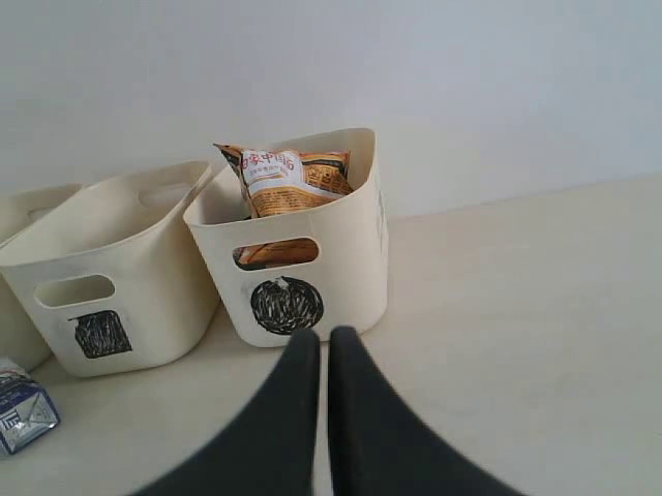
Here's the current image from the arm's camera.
Which has the larger distance to the camera, the circle bin @ [352, 259] or pixel [570, 247]?
Answer:
pixel [570, 247]
Estimate how far from the lens pixel [289, 16] is. Give it in mm.
Answer:
590
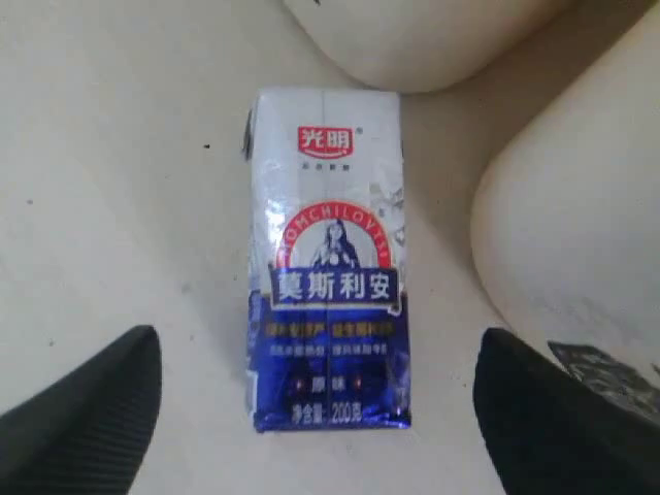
Which has the larger distance to the camera, the carton @ [328, 268] or pixel [177, 174]?
Answer:
pixel [177, 174]
Estimate how far from the lens pixel [633, 102] is. Give it in mm.
Answer:
98
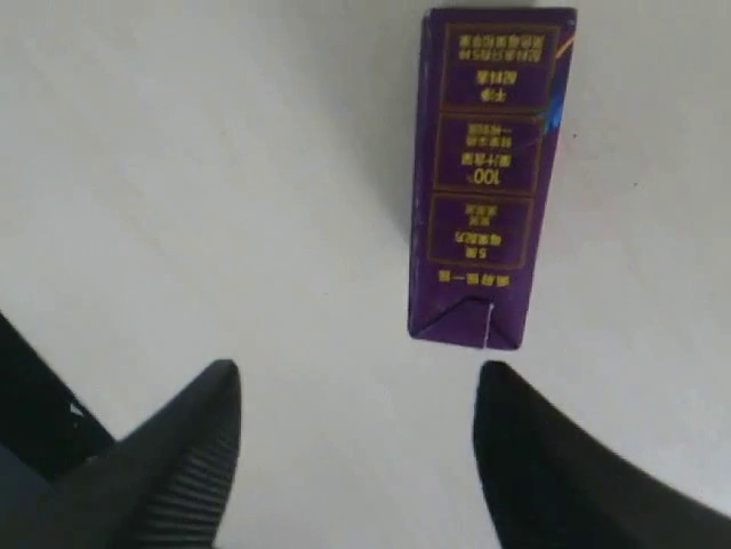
Which has the larger distance to the camera, the purple carton @ [490, 172] or the table @ [171, 172]?
Answer:
table
Estimate how far from the lens pixel [441, 100] is. Give it in mm.
Answer:
135
